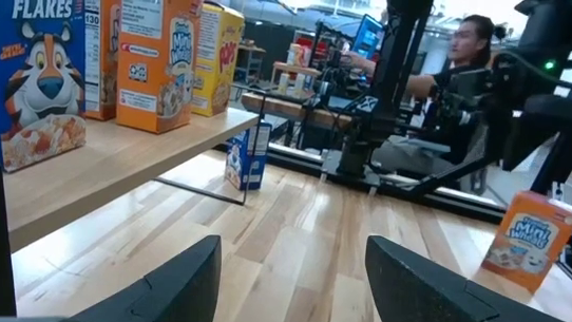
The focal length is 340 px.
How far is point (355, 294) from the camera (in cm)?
39.6
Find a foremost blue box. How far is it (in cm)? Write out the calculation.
Location: (237, 164)
Endpoints: (228, 151), (265, 158)
Apparent size = sqrt((265 - 228)^2 + (158 - 151)^2) = 38 px
Real size: about 7.0 cm
Depth = focal length * real size / apparent size = 340 * 7.0 / 38 = 62.6 cm
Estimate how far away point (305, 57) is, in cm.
229.7
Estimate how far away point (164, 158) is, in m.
0.259
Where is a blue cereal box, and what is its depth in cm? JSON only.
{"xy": [5, 58], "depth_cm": 16.8}
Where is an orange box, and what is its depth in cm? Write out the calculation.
Location: (540, 221)
Endpoints: (510, 280), (551, 200)
Apparent size = sqrt((551 - 510)^2 + (280 - 200)^2) = 90 px
Real size: about 12.9 cm
Depth = focal length * real size / apparent size = 340 * 12.9 / 90 = 48.7 cm
